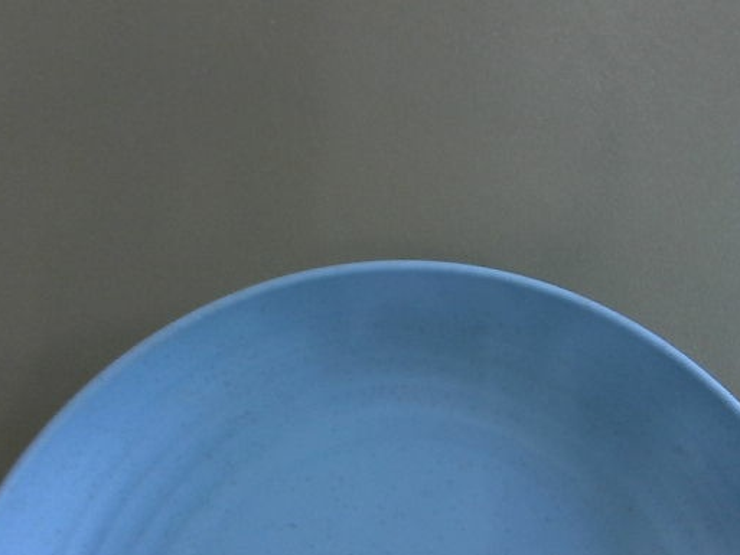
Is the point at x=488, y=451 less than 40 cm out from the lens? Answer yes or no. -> Yes
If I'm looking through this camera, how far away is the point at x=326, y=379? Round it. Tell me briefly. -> About 18 cm.
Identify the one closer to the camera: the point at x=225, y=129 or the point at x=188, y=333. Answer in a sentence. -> The point at x=188, y=333 is closer.
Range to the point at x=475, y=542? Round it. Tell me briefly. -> Maybe 18 cm.
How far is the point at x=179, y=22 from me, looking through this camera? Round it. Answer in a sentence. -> That's 22 cm.
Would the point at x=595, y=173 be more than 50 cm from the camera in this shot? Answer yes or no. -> No
